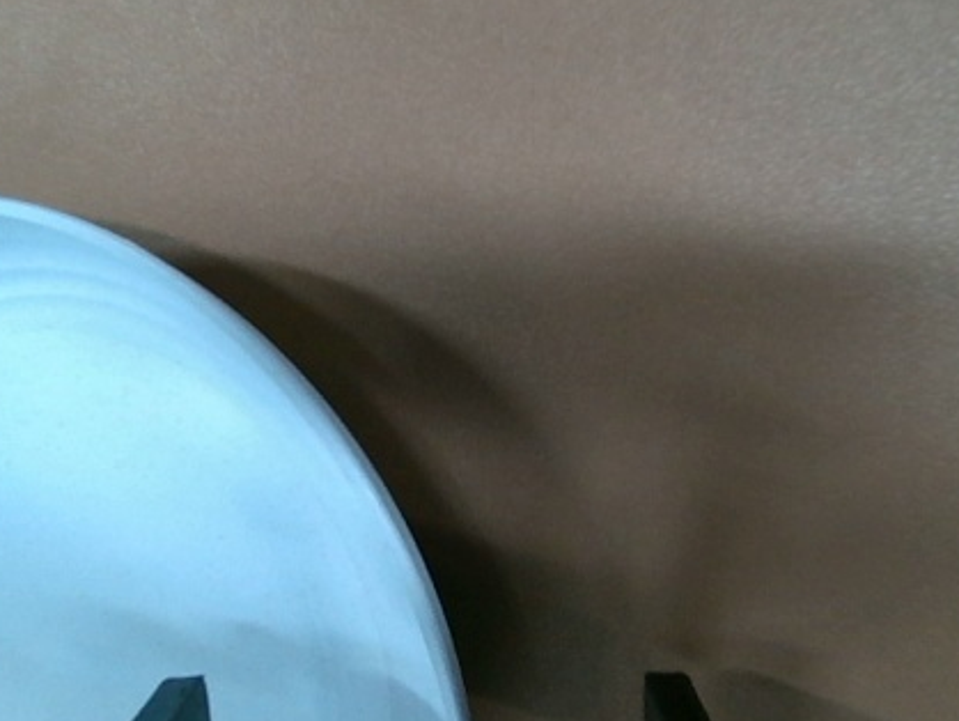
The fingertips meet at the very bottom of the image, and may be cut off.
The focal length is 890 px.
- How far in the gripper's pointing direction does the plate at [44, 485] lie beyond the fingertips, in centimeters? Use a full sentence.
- Looking down the gripper's axis, the fingertips are behind the plate at [44, 485] by 3.8 centimeters.
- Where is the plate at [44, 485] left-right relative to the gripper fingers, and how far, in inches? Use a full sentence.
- Measured left/right from the fingertips, the plate at [44, 485] sits 3.4 inches to the left.
